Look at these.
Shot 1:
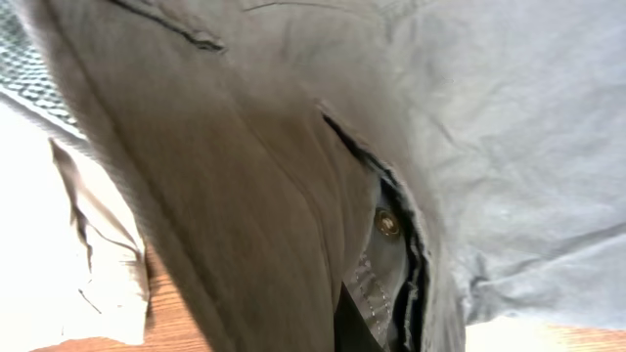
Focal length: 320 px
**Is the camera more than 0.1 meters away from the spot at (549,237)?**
Yes

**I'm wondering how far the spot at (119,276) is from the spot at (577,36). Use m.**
0.422 meters

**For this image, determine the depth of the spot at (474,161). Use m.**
0.254 meters

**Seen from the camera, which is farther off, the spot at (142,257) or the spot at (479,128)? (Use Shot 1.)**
The spot at (142,257)

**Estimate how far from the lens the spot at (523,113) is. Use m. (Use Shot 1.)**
0.240 meters

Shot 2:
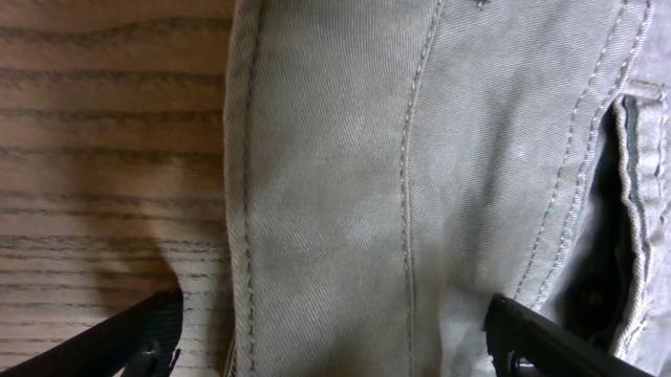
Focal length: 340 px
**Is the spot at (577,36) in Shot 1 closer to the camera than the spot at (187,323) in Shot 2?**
No

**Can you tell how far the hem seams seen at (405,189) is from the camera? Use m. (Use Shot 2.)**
0.091 meters

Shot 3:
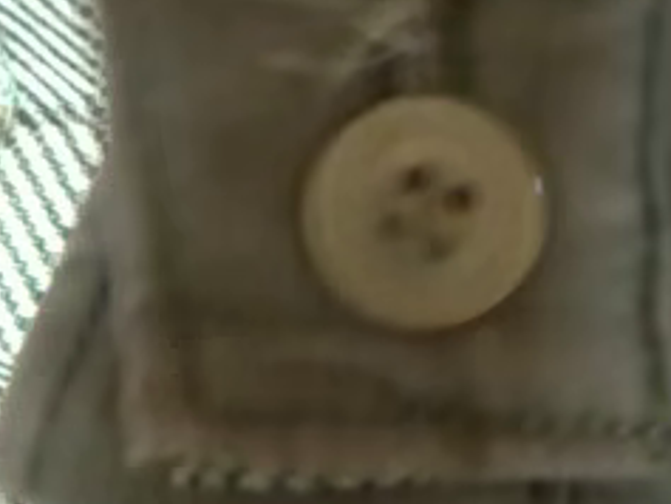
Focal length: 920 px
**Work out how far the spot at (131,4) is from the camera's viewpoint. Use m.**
0.092 meters

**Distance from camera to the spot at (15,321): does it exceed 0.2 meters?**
No

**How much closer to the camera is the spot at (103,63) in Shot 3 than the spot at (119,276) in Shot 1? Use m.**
0.202 meters

